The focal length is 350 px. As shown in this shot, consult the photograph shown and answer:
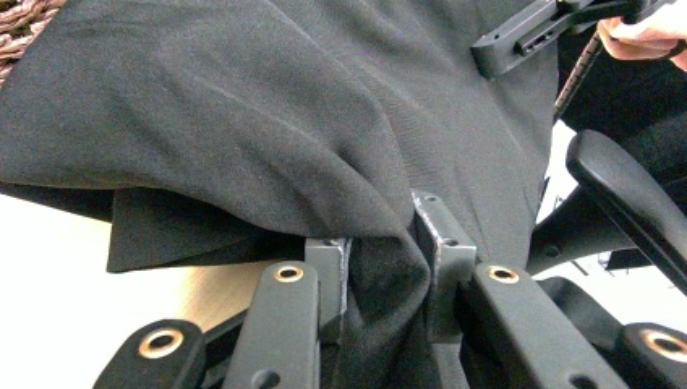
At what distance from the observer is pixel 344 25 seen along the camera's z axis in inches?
5.28

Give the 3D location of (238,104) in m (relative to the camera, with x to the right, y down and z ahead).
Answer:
(-0.025, -0.022, 0.084)

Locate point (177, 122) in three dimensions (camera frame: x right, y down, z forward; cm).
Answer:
(-3.8, -1.7, 8.0)

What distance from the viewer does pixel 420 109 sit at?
0.135m

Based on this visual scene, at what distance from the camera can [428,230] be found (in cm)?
8.1

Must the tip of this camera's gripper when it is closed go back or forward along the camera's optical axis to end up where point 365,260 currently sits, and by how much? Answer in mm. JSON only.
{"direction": "back", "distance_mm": 28}

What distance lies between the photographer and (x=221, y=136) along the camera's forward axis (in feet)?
0.265

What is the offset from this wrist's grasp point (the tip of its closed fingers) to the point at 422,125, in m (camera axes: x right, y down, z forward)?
(0.020, -0.033, 0.018)

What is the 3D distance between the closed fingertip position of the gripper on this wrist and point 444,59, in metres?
0.088

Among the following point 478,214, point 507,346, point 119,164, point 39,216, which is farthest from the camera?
point 39,216

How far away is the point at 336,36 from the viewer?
0.130m

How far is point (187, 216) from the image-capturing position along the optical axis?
0.096 m

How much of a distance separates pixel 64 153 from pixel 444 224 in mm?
88

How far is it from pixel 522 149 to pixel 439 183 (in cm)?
6.9

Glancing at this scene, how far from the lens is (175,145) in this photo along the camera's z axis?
8.0 centimetres

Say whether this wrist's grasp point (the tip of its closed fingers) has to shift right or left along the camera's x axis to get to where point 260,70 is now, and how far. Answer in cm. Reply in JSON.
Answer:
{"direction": "left", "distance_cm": 3.1}

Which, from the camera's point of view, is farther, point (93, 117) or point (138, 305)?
point (138, 305)

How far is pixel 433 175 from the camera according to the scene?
124 millimetres

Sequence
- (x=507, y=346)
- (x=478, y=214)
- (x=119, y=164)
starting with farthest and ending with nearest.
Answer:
(x=478, y=214)
(x=119, y=164)
(x=507, y=346)

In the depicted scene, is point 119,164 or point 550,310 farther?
point 119,164

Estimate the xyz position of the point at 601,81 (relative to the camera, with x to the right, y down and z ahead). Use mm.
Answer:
(894, -391, 1207)

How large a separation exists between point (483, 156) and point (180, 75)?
0.119 m

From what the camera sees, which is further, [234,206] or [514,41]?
[514,41]

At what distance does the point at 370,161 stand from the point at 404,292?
0.033 metres

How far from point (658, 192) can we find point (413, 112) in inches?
18.03

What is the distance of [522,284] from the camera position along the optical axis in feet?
0.216

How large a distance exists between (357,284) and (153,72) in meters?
0.070
